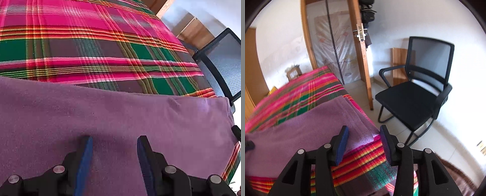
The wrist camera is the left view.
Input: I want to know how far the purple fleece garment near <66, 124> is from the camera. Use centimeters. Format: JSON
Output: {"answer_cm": 11.8}
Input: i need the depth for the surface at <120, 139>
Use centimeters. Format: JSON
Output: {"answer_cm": 13.5}
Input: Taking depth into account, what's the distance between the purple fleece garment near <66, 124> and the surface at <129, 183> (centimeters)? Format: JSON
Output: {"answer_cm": 7.2}
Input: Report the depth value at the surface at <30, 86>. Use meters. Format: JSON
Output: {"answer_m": 0.113}
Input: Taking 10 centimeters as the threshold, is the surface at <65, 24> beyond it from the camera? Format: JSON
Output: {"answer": true}
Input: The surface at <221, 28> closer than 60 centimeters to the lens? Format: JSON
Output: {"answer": false}
